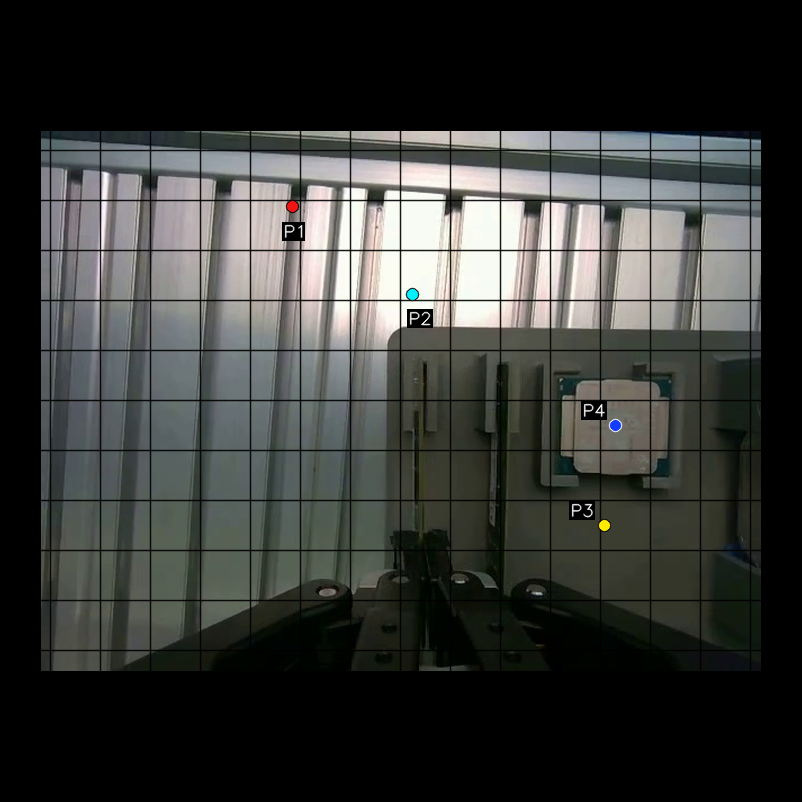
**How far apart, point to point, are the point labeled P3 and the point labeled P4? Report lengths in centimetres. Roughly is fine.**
5

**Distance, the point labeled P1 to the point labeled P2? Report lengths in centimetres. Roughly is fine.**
8

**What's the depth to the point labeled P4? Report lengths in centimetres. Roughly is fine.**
20

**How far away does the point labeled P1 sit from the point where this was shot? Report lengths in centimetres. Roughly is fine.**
23

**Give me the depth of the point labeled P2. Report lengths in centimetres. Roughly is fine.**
23

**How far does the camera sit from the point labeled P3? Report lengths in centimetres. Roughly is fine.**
21

